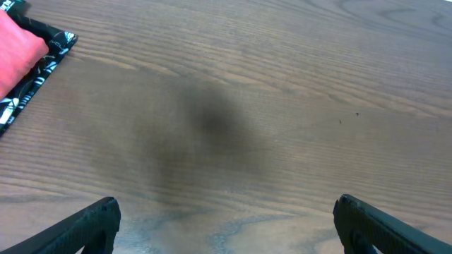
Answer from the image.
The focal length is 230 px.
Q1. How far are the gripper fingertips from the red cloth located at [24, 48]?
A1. 29.2 cm

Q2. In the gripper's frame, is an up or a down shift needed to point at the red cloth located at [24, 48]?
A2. up

